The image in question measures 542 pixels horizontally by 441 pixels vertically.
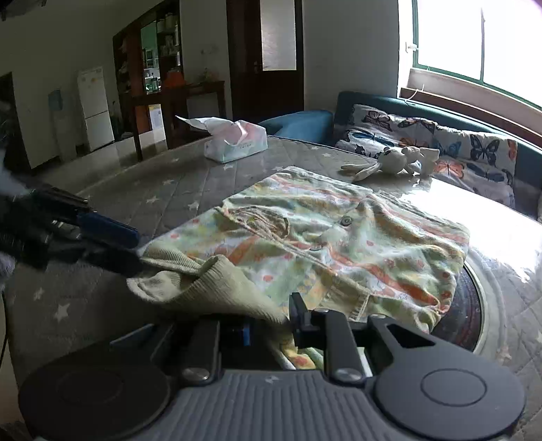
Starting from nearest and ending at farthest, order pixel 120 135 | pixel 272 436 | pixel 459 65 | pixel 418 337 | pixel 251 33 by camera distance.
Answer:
pixel 272 436
pixel 418 337
pixel 459 65
pixel 251 33
pixel 120 135

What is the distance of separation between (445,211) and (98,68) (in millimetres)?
5105

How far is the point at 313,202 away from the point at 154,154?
10.740ft

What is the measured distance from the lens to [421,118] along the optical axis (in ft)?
4.63

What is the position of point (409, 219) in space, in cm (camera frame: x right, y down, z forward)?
(19.6, -0.4, 33.0)

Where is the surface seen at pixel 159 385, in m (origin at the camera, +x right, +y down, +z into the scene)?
(-0.026, 0.037, 0.046)

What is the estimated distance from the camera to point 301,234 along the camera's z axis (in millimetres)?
314

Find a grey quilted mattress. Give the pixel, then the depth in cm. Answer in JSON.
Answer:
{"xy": [174, 189], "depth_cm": 43.8}

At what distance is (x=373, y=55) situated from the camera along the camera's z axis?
1.52 metres

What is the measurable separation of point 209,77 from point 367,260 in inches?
114.02

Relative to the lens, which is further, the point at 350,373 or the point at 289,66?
the point at 289,66

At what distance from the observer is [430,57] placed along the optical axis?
1.75 meters

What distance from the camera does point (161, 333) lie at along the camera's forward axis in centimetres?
7.3

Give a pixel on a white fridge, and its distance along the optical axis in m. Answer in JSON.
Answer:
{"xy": [95, 108], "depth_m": 3.433}

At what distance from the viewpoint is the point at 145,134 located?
13.272ft

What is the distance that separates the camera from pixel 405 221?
1.060ft

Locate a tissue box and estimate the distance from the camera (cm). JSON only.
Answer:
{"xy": [235, 143], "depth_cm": 52.3}

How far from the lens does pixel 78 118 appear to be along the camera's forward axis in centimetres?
348.1

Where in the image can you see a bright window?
[481, 35]

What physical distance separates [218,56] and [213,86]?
357mm

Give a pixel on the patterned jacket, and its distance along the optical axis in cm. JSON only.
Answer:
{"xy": [341, 239], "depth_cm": 29.8}

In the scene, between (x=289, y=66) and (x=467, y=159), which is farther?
(x=289, y=66)

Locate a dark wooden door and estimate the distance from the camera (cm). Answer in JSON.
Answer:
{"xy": [265, 52], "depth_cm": 237.9}
